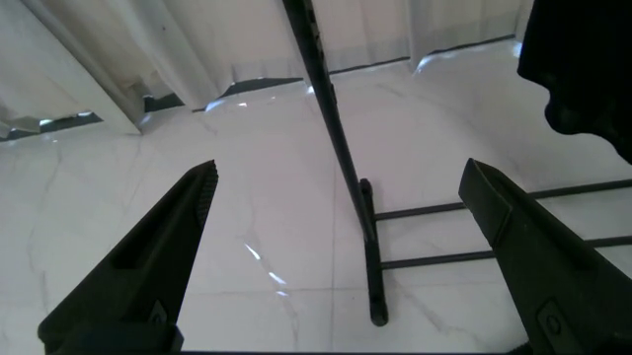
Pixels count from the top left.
<question>Compute the depth of the spot at (344, 54) in camera coordinates. Report lengths in centimetres.</question>
<answer>About 127.7 cm.</answer>
<question>How far is the spot at (282, 125) from where the picture was taken? Report lengths in centimetres.</question>
<answer>About 124.8 cm from the camera.</answer>
<question>Along the viewing direction, how far away is the spot at (515, 37)? Report lengths in centimetres.</question>
<answer>The depth is 115.6 cm.</answer>
<question>From this vantage point, how far off is the spot at (496, 315)? Report lengths in centimetres.</question>
<answer>It's about 68.6 cm away.</answer>
